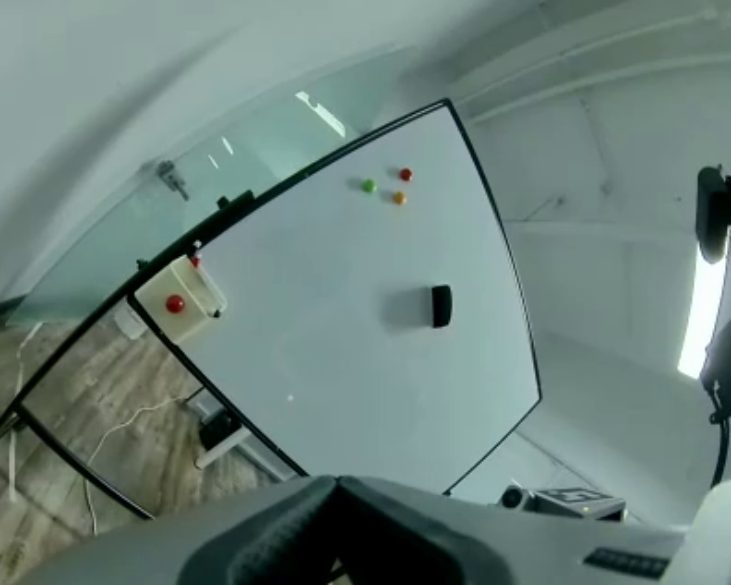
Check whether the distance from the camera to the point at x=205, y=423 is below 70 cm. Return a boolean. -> False
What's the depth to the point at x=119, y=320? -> About 1.518 m.
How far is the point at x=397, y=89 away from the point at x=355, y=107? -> About 0.366 m.
